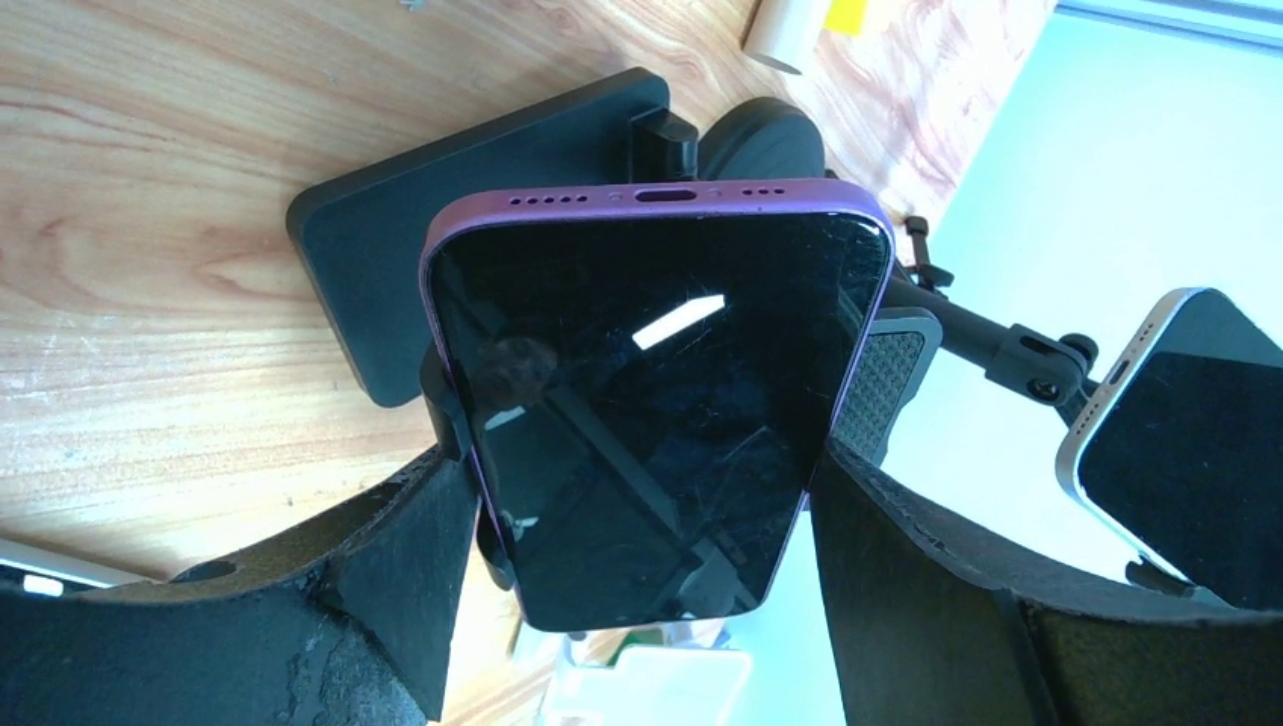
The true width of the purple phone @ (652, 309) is 7 cm.
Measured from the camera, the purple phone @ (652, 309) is 10 cm away.
